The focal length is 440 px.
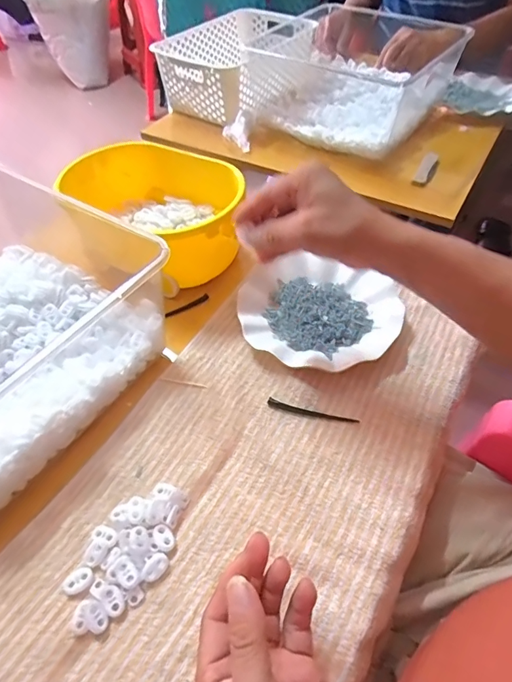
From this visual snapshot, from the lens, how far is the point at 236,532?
1.219 feet

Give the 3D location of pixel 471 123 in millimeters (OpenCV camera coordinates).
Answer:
(413, -417, 846)

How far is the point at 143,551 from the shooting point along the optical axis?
14.03 inches

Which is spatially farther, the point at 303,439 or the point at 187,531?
the point at 303,439

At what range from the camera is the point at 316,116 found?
849 millimetres

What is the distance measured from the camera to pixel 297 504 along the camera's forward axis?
1.260 ft

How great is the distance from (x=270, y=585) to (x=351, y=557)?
85 millimetres

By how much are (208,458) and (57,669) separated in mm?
187

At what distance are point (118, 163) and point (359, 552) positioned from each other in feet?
1.83

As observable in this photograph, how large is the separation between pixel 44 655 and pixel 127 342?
0.876 feet

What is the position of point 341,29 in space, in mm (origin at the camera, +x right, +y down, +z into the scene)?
(205, -746, 1053)

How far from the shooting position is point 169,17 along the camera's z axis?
1450 millimetres

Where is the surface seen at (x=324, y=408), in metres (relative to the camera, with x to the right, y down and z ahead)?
(0.068, 0.067, 0.438)

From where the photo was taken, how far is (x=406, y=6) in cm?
106.4

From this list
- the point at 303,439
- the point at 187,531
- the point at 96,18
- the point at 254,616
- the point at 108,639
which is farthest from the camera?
the point at 96,18

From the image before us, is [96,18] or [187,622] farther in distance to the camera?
[96,18]

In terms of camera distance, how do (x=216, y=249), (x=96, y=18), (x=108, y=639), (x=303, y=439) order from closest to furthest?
1. (x=108, y=639)
2. (x=303, y=439)
3. (x=216, y=249)
4. (x=96, y=18)

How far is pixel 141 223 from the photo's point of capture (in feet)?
1.96

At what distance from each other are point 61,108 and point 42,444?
2.13 m

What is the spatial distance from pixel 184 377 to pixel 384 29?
1100 mm

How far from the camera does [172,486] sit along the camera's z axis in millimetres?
394

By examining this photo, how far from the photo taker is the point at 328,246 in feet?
1.15

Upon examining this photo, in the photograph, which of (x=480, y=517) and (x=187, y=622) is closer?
(x=187, y=622)
